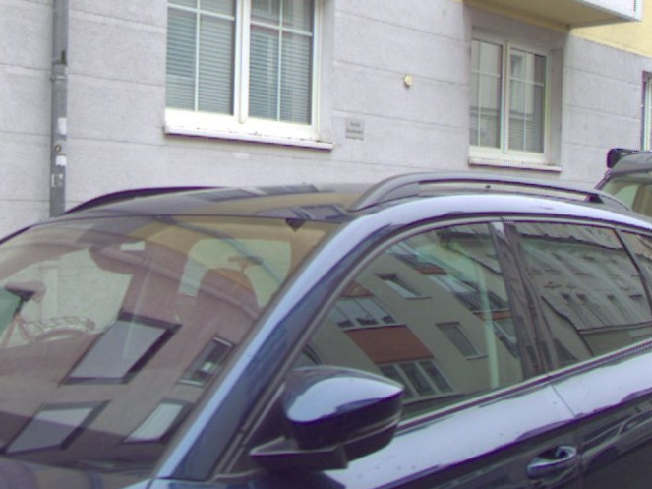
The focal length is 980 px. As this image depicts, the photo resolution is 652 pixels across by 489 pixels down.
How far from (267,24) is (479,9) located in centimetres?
289

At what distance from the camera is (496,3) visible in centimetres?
1018

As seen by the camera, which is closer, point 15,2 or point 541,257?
point 541,257

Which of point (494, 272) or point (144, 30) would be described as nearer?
point (494, 272)

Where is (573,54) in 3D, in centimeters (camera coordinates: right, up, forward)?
(262, 201, 1146)

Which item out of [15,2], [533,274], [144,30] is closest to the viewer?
[533,274]

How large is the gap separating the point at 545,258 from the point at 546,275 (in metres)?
0.09

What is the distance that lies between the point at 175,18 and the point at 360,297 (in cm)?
441

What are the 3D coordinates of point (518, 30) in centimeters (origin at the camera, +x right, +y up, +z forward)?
(191, 212, 1064)

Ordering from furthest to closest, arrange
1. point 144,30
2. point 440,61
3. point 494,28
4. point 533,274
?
point 494,28
point 440,61
point 144,30
point 533,274

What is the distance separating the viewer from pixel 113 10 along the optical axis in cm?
637

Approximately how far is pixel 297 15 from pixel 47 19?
271 centimetres

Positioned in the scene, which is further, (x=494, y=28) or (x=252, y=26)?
(x=494, y=28)

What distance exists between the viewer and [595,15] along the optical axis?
37.0ft

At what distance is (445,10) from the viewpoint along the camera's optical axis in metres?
9.48

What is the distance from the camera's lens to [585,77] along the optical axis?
11.7 metres

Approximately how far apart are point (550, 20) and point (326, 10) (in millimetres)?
3613

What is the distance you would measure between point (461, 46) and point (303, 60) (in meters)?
2.13

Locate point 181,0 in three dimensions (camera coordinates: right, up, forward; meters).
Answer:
(-1.06, 1.72, 7.06)

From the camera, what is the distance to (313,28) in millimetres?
8275

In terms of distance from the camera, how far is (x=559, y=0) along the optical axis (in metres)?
10.5

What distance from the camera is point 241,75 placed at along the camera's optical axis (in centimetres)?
756

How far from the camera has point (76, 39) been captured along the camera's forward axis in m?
6.14
